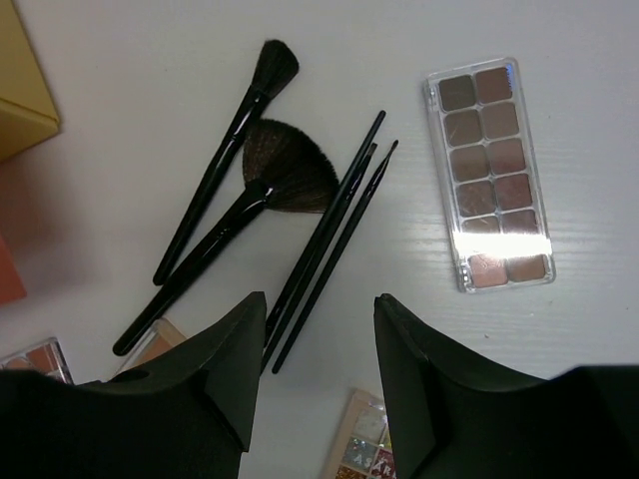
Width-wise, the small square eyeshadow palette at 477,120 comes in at 54 mm.
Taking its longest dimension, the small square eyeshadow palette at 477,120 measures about 133 mm.
